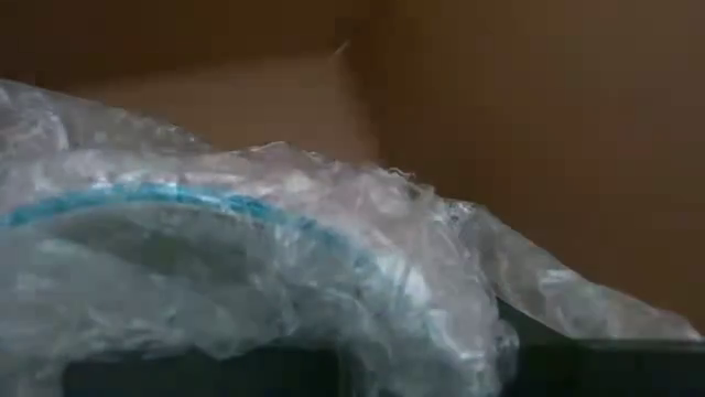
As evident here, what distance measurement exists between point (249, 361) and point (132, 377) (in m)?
0.012

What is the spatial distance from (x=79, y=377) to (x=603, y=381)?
0.170ft

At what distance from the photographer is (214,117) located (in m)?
0.240

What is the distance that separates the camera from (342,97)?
10.72 inches

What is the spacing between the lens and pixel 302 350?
35mm

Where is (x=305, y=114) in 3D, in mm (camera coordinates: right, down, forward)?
(-36, -62, 261)

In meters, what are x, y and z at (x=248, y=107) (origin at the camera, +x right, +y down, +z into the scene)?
(-0.075, -0.064, 0.249)

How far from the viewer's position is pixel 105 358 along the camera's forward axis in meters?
0.034

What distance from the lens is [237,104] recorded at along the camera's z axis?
24.7cm

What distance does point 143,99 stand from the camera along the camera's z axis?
0.741 ft

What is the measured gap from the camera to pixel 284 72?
10.32 inches

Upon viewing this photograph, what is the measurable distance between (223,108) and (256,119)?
23mm

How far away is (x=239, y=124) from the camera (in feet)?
0.805

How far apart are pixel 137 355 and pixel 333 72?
264mm
